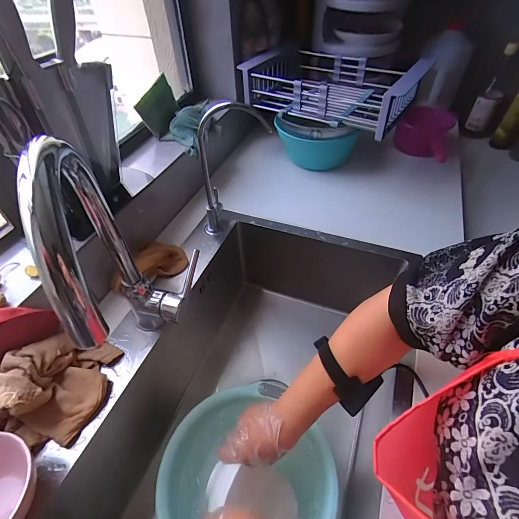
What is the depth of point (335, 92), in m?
0.68
